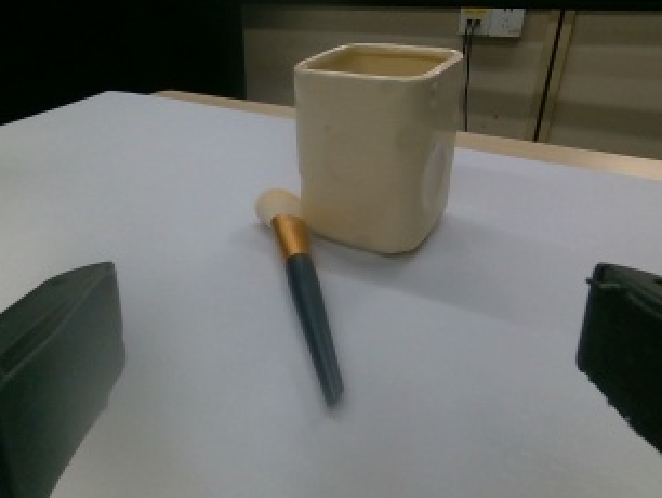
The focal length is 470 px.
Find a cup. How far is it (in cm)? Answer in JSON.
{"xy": [375, 89], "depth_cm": 23.6}
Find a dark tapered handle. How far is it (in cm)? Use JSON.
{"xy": [299, 263], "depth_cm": 26.5}
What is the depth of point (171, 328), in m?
0.247
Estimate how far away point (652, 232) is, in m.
0.297
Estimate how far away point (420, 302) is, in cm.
25.4
